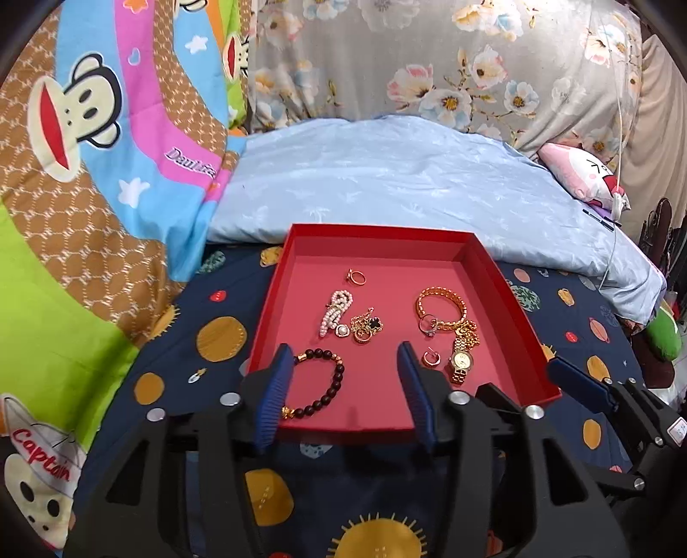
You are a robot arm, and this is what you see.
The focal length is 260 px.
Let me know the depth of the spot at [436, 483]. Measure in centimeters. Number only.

14.2

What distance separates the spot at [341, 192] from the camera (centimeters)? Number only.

42.2

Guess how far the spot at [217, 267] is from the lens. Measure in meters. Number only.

0.332

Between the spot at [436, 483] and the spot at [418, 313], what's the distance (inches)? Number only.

6.8

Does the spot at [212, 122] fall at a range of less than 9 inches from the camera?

no

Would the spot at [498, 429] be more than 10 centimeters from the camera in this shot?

no

